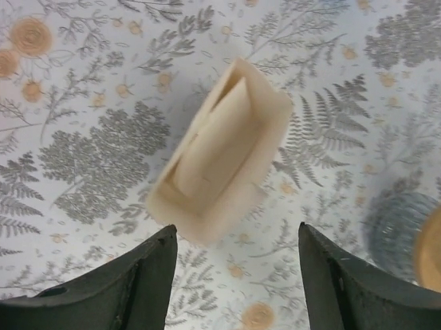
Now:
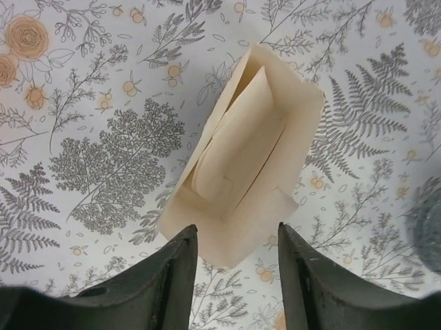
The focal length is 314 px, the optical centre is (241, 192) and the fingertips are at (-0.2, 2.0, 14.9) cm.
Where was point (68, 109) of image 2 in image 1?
[63, 104]
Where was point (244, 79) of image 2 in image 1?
[227, 86]
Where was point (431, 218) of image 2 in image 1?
[384, 225]
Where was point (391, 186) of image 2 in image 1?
[350, 195]
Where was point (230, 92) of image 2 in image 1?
[215, 96]
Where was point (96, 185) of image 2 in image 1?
[83, 176]
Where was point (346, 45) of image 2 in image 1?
[316, 70]
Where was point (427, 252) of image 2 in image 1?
[379, 255]
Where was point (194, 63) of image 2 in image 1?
[183, 74]
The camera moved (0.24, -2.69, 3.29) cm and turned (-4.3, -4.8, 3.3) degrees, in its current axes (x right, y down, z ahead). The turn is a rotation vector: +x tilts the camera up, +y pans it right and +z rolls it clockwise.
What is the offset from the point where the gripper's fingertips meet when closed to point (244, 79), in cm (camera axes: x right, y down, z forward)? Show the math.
Same point in image 1: (227, 86)
Lens distortion: small
Without the rotation = (227, 86) rotated by (4.3, 4.8, -3.3) degrees = (246, 59)
Parallax in y = 59 - 79 = -20 px
Pixels from centre = 59 - 192 = -133 px
Depth = (focal length * move down - pixels from centre * move ahead) / parallax = (314 * (-2.69) - (-133) * 3.29) / (-20) = (-844.66 - (-437.57)) / (-20) = -407.09 / (-20) = 20.4 cm
Right of the camera = (x - centre x) * depth / focal length = (244 - 241) * 20.4 / 314 = 0.2 cm
Down from the camera = (y - centre y) * depth / focal length = (79 - 192) * 20.4 / 314 = -7.3 cm
Offset = (right, down, depth) - fingertips = (0.2, -7.3, 20.4) - (-0.2, 2.0, 14.9) = (0.4, -9.3, 5.5) cm
Between the fingers? no
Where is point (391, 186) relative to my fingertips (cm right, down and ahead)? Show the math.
Same point in image 1: (350, 195)
Lens distortion: small
Without the rotation = (350, 195) rotated by (4.3, 4.8, -3.3) degrees = (380, 164)
Parallax in y = 164 - 186 = -22 px
Pixels from centre = 164 - 192 = -28 px
Depth = (focal length * move down - pixels from centre * move ahead) / parallax = (314 * (-2.69) - (-28) * 3.29) / (-22) = (-844.66 - (-92.12)) / (-22) = -752.54 / (-22) = 34.2 cm
Right of the camera = (x - centre x) * depth / focal length = (391 - 241) * 34.2 / 314 = 16.3 cm
Down from the camera = (y - centre y) * depth / focal length = (186 - 192) * 34.2 / 314 = -0.7 cm
Offset = (right, down, depth) - fingertips = (16.3, -0.7, 34.2) - (-0.2, 2.0, 14.9) = (16.5, -2.7, 19.3) cm
Between the fingers? no
